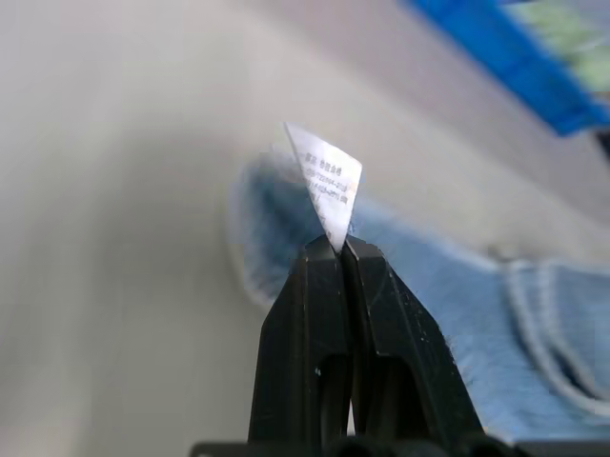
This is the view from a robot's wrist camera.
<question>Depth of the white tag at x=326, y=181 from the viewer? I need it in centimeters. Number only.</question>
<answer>10</answer>
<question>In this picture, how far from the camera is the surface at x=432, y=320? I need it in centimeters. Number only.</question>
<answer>7</answer>
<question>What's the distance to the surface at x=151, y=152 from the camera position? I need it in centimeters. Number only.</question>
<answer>14</answer>
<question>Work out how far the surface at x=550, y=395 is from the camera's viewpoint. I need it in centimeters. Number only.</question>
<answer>21</answer>
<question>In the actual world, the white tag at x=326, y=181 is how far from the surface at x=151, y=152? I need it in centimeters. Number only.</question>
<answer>8</answer>
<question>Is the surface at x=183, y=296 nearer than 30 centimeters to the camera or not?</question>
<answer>Yes</answer>
